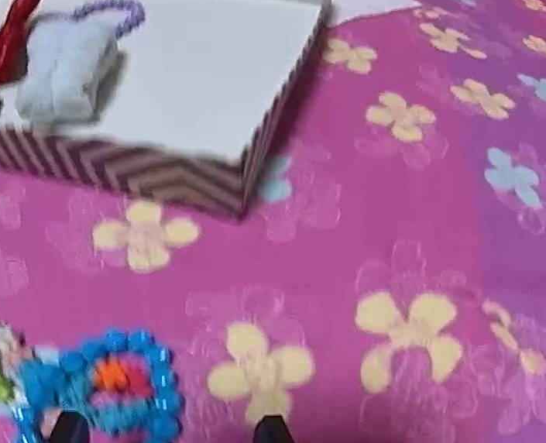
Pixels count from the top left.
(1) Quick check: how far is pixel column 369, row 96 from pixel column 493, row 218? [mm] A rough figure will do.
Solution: 103
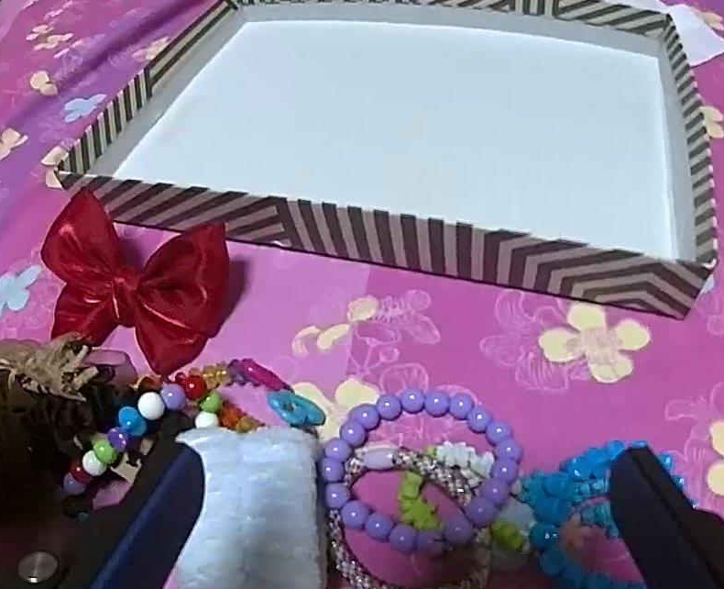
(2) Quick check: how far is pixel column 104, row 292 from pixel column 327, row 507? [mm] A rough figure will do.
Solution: 149
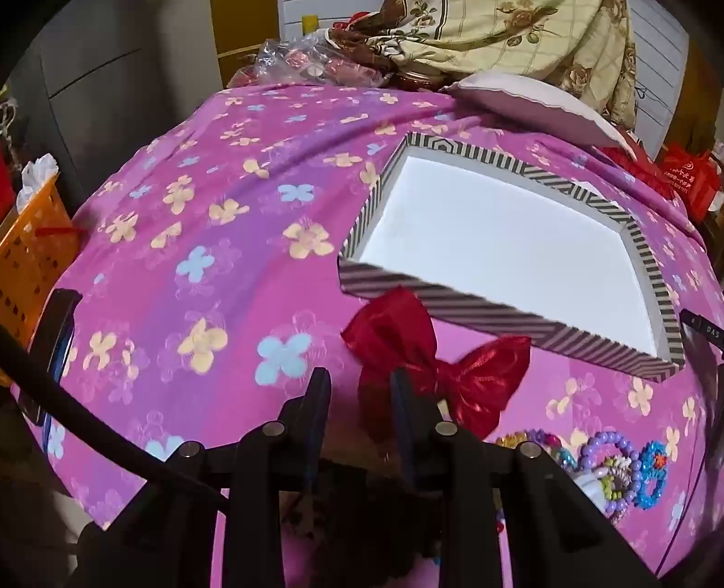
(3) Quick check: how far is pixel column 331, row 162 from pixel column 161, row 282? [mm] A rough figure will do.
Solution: 233
